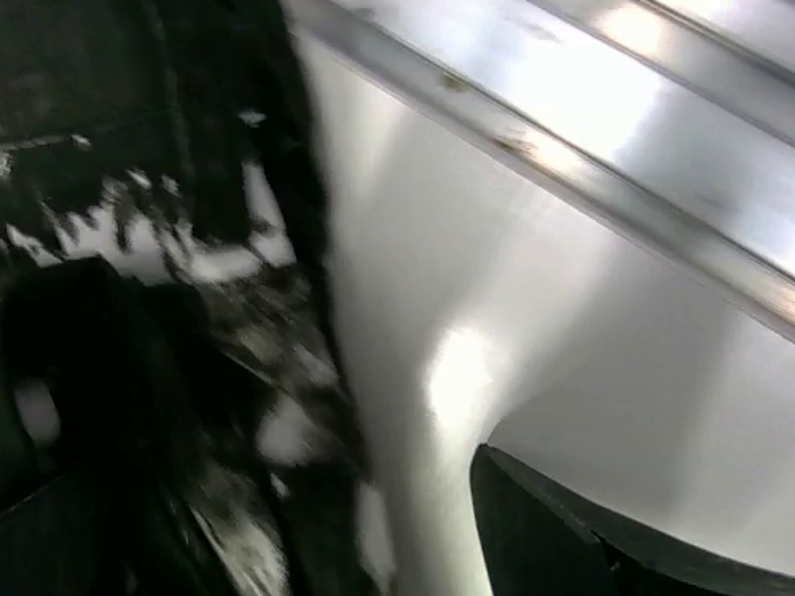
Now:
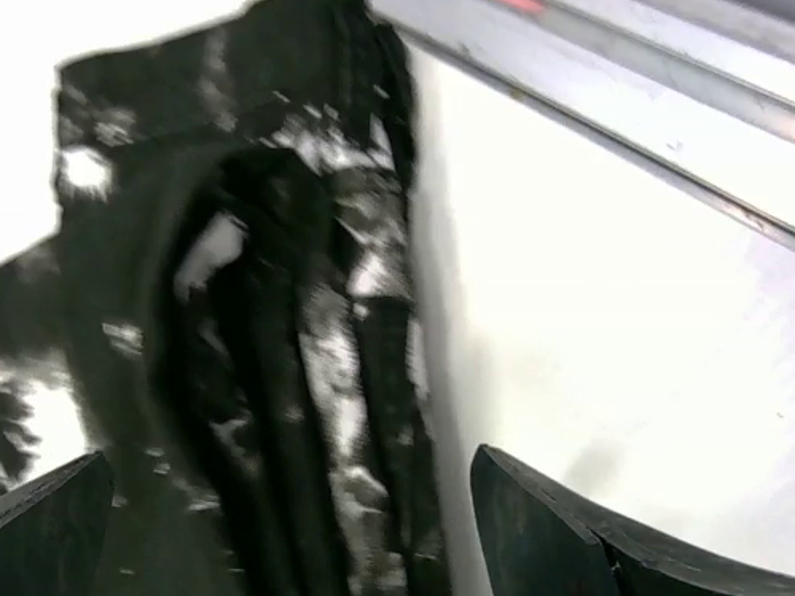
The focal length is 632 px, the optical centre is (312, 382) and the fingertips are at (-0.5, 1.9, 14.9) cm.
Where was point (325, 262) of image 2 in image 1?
[206, 439]
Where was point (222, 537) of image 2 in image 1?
out of view
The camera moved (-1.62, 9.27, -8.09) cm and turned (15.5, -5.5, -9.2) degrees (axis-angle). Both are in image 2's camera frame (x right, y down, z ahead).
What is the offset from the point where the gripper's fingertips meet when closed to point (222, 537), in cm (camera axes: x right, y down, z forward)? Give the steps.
Match in image 1: out of view, so can't triangulate
Depth ≈ 21.2 cm
Right of the camera = (x - centre x) · depth / focal length = (222 - 312) · 21.2 / 632 = -3.0 cm
Down from the camera = (y - centre y) · depth / focal length = (537 - 382) · 21.2 / 632 = 5.2 cm
From the fingertips = (right, down, depth) - fingertips = (-3.0, 5.2, 21.2) - (-0.5, 1.9, 14.9) = (-2.5, 3.3, 6.3) cm
Is that point where the fingertips would close? no
